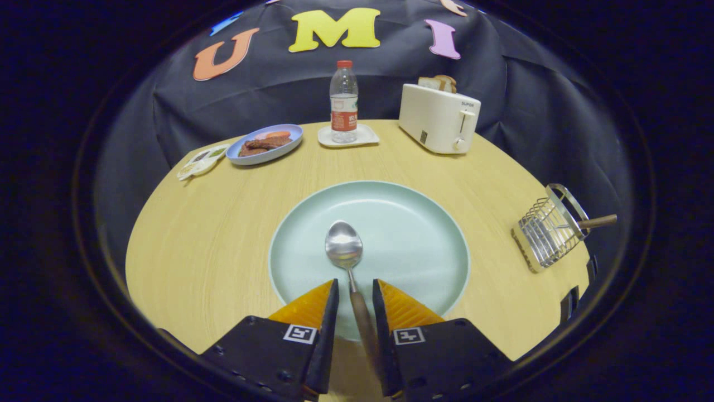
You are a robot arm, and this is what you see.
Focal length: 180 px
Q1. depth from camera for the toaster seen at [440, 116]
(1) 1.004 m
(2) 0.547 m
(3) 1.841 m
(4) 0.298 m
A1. (4)

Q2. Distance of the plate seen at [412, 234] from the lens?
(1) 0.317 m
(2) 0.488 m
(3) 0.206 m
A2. (3)

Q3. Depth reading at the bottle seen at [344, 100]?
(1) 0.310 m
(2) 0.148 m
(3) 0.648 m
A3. (1)

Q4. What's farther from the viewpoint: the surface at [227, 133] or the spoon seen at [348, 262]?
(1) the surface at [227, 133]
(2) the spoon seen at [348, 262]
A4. (1)

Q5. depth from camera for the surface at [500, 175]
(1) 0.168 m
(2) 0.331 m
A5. (2)

